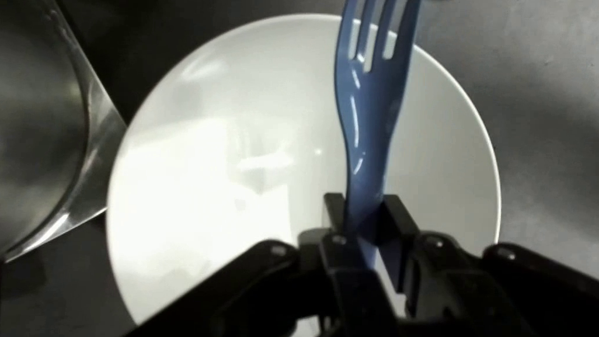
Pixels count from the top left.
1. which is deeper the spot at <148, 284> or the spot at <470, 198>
spot at <470, 198>
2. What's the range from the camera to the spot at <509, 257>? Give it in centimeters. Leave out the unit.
11.9
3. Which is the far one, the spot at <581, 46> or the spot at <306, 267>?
spot at <581, 46>
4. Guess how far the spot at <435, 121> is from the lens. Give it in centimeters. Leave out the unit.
23.0
